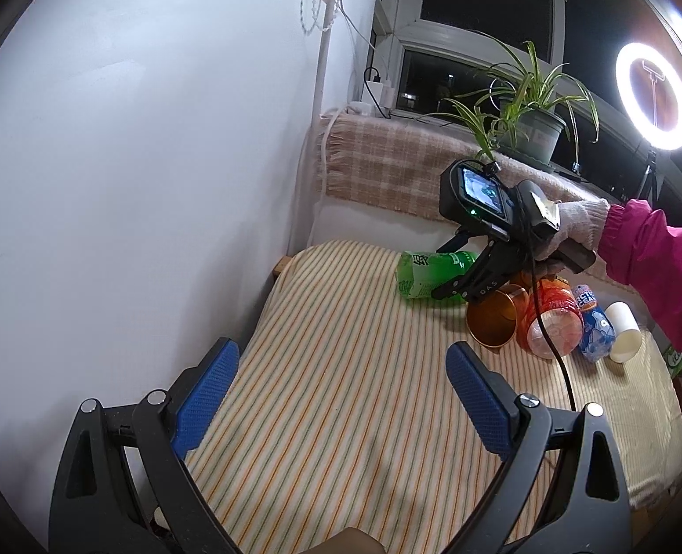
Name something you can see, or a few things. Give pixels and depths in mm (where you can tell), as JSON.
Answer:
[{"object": "potted plant", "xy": [527, 122], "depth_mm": 341}, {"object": "orange bottle", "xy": [549, 315], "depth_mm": 247}, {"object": "blue packet", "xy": [596, 324]}, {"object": "lit ring light", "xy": [653, 95]}, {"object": "plaid cloth", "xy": [382, 166], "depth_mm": 377}, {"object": "copper-coloured cup", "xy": [492, 320], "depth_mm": 293}]

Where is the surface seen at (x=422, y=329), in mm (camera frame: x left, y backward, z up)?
(-94, -302, -62)

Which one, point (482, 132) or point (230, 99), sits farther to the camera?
point (482, 132)

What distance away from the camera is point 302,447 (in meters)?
0.182

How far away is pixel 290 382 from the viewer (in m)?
0.231

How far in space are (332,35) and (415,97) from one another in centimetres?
78.2

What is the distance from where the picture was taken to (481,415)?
7.5 cm

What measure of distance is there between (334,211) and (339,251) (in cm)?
7.6

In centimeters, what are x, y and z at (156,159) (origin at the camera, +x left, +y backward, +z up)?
(12.3, -13.6, 7.7)

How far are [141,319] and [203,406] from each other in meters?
0.134

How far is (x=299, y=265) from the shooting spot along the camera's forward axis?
1.258 ft

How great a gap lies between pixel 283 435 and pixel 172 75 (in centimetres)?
27.7

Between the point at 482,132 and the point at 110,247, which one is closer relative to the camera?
the point at 110,247

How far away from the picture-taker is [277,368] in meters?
0.241

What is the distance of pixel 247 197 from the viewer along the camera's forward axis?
271mm

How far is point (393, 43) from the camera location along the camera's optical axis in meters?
0.739

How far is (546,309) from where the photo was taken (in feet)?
0.823
